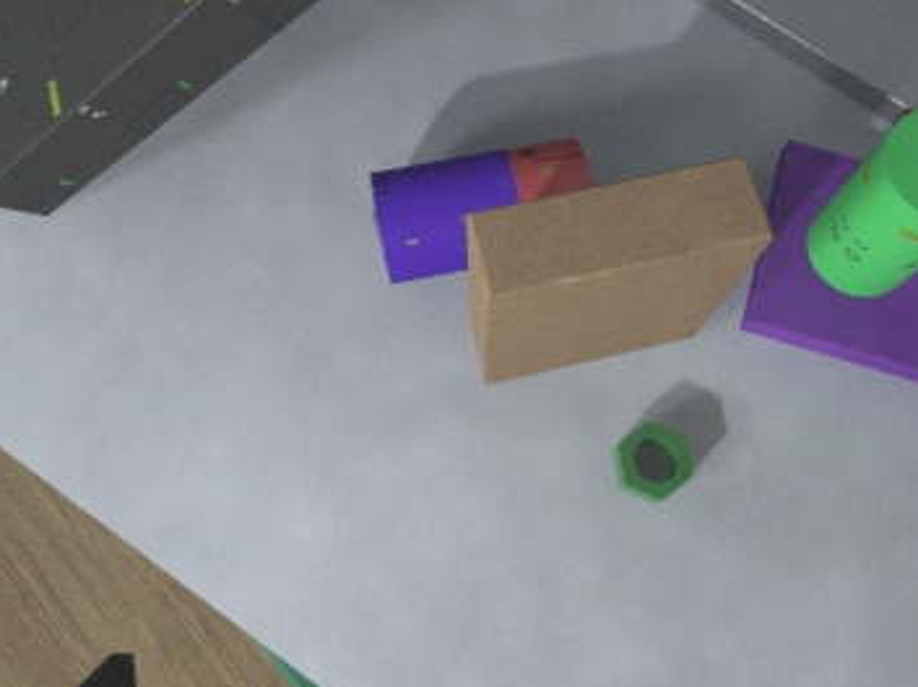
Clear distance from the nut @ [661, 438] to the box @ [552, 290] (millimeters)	22
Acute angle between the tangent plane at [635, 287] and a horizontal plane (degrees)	90
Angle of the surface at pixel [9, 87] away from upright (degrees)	55
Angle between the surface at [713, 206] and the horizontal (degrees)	0
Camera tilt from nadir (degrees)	16
